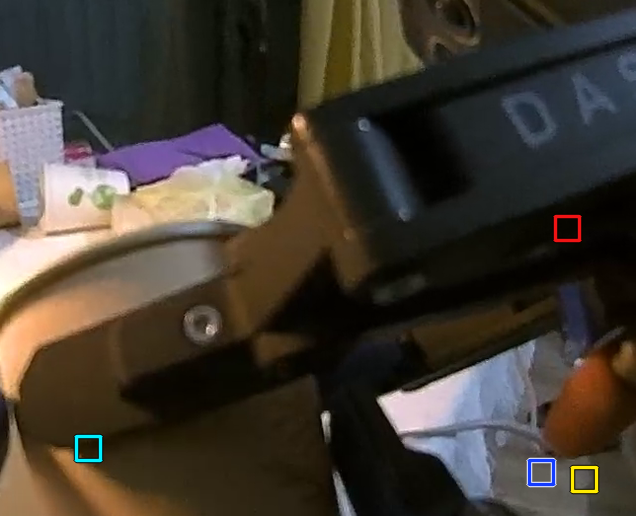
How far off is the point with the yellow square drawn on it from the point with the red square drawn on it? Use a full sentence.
The distance from the point with the red square drawn on it to the point with the yellow square drawn on it is 151.8 cm.
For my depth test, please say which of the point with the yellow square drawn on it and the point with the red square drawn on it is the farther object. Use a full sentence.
Depth comparison of the point with the yellow square drawn on it and the point with the red square drawn on it: the farther is the point with the yellow square drawn on it.
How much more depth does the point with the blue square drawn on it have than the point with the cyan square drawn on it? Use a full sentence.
The camera's distance to the point with the blue square drawn on it is greater than its distance to the point with the cyan square drawn on it by 126.8 cm.
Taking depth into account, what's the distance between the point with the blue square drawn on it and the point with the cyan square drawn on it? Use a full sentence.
Taking depth into account, the point with the blue square drawn on it and the point with the cyan square drawn on it are 148.6 cm apart.
